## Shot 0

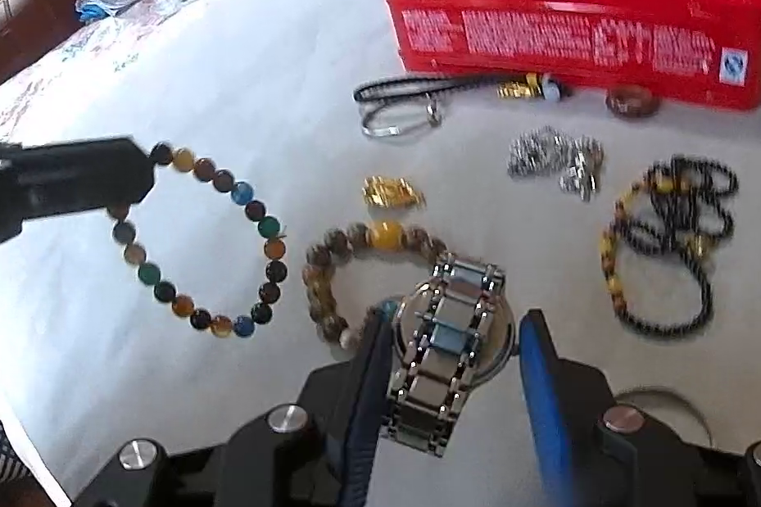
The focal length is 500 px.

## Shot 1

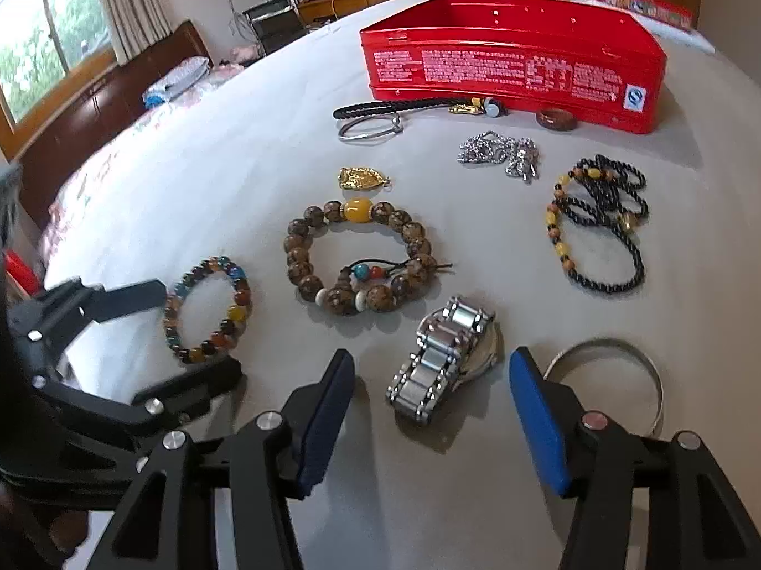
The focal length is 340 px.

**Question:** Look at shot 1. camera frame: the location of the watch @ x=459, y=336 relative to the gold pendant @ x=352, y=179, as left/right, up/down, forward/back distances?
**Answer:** 5.6 cm to the right, 7.7 cm down, 7.7 cm back

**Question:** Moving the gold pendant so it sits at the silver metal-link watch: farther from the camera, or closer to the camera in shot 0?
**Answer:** Closer

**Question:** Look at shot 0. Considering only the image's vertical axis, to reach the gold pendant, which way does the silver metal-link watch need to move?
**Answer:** Up

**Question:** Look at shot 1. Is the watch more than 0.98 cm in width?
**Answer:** Yes

